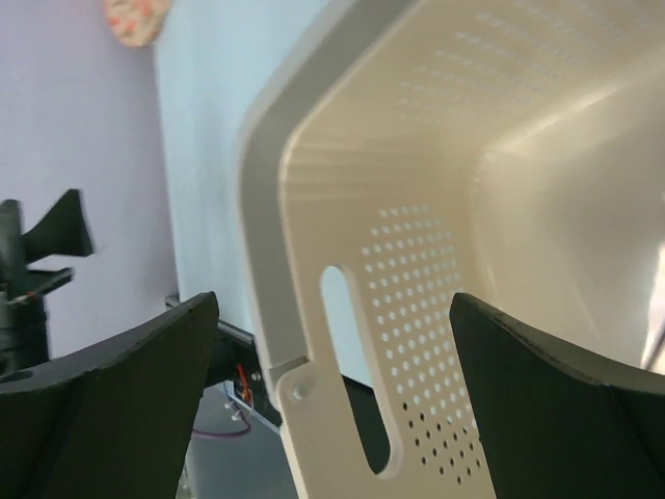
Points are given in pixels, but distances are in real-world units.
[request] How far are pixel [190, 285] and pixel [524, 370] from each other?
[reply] 76.0 cm
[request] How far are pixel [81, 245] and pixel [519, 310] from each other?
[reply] 44.8 cm
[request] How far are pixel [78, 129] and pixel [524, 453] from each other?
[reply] 88.1 cm
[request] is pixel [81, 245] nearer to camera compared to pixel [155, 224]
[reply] yes
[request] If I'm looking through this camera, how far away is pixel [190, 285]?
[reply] 78.2 cm
